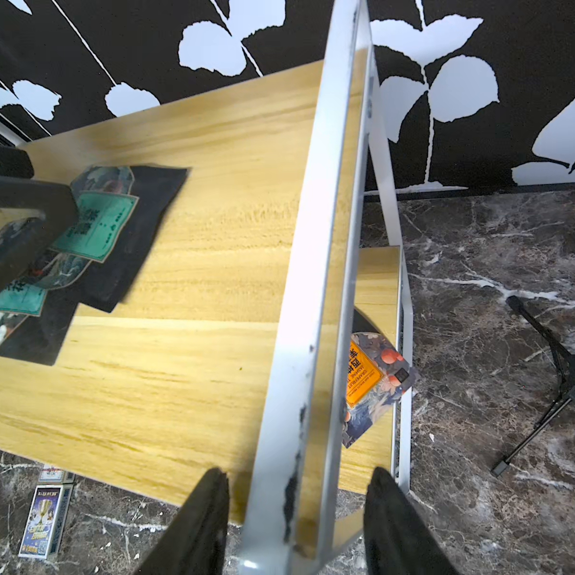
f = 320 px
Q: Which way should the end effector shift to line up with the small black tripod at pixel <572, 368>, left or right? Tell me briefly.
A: From what I can see, right.
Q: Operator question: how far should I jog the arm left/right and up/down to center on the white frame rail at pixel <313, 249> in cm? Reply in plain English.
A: 0.6 centimetres to the right and 5.7 centimetres up to line up with the white frame rail at pixel <313, 249>.
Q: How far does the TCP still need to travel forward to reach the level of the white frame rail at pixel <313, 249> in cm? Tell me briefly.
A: Still 2.6 centimetres.
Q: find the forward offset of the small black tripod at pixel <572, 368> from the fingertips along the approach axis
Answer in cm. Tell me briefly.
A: Close to 17.9 centimetres.
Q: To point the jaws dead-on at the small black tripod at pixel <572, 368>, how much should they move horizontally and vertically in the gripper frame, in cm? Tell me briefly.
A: You'd move 25.9 centimetres to the right and 10.2 centimetres down.
